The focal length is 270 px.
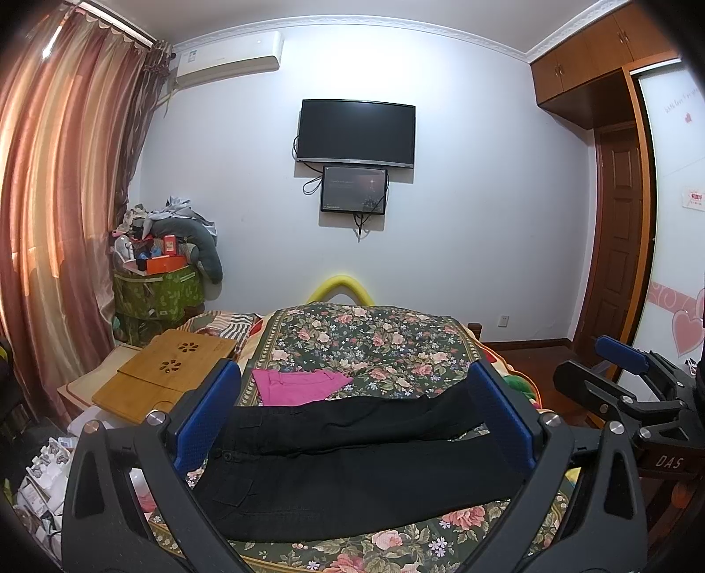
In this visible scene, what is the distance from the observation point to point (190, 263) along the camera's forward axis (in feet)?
5.08

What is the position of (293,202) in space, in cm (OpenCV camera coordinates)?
(-38.6, -52.4, 165.3)

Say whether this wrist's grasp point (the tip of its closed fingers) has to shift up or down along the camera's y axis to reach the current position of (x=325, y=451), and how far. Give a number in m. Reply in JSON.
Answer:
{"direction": "down", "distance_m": 0.246}

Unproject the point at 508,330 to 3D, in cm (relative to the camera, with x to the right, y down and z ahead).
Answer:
(124.0, 37.3, 191.6)

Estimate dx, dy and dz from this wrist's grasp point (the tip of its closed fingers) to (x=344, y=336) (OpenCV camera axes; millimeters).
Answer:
(-33, 148, 814)

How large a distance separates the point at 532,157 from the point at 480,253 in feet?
2.89

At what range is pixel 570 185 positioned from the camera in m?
1.58

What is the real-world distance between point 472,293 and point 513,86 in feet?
5.52

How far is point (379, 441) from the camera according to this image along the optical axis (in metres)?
0.43

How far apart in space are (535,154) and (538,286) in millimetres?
1038

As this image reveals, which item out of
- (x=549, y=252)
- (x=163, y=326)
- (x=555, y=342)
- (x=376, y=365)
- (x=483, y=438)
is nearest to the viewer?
(x=483, y=438)

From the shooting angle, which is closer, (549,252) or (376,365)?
(376,365)

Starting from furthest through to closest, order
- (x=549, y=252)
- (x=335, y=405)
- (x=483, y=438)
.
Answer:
(x=549, y=252) > (x=335, y=405) > (x=483, y=438)

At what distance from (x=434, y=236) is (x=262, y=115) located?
1415 mm

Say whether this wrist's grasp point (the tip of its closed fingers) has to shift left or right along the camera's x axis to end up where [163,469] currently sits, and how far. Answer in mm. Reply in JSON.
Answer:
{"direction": "left", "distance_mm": 47}

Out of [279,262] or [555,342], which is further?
[555,342]

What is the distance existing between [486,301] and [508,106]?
4.931ft

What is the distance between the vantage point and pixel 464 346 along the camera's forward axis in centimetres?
83.2

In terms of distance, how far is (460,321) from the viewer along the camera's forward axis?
6.181ft

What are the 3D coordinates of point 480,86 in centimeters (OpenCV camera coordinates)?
(91.7, -143.0, 141.5)

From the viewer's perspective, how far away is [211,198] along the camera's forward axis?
1.62 meters

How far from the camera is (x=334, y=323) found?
0.99m

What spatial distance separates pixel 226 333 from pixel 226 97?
5.319 feet

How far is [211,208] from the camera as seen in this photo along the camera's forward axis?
1644mm

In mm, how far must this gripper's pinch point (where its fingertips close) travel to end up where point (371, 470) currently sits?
340

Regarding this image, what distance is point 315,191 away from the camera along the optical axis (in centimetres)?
163.9

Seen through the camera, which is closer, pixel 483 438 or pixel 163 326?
pixel 483 438
